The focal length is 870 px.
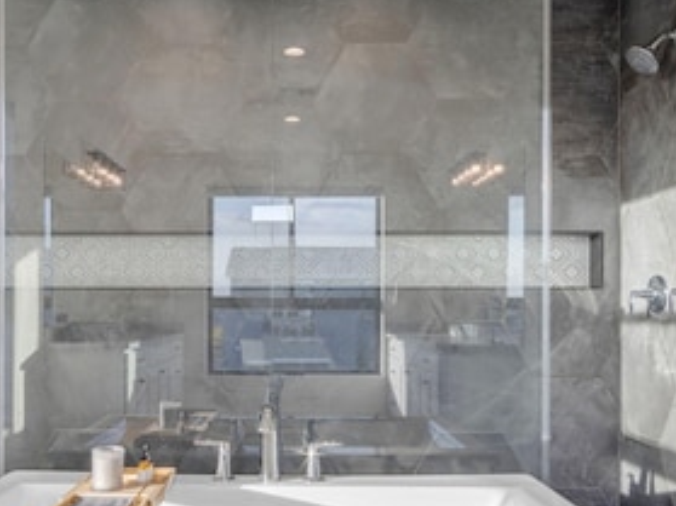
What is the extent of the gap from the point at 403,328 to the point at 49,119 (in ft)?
3.91

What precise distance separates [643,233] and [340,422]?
154cm

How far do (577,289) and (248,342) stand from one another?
1.61 meters

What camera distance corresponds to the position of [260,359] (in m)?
2.51

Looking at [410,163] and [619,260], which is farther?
[619,260]

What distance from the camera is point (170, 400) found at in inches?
98.4

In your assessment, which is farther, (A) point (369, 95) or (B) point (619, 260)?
(B) point (619, 260)

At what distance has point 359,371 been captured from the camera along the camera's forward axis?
99.1 inches

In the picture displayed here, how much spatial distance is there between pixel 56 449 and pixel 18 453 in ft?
0.36

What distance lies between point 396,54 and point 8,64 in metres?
1.12

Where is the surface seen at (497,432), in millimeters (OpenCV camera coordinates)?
(465, 528, 2547)

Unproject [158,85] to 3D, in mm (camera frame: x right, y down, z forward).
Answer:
(-524, -482, 2525)

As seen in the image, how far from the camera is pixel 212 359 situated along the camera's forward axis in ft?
8.19

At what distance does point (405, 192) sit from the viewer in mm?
2539

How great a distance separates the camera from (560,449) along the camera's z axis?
3478 millimetres

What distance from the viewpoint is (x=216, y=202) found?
2528 mm

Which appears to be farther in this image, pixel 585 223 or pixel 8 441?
pixel 585 223

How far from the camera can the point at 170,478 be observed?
92.5 inches

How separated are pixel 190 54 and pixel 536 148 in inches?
40.9

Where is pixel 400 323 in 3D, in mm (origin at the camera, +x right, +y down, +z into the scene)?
(179, 206, 2521)

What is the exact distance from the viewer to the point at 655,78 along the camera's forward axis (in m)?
3.32
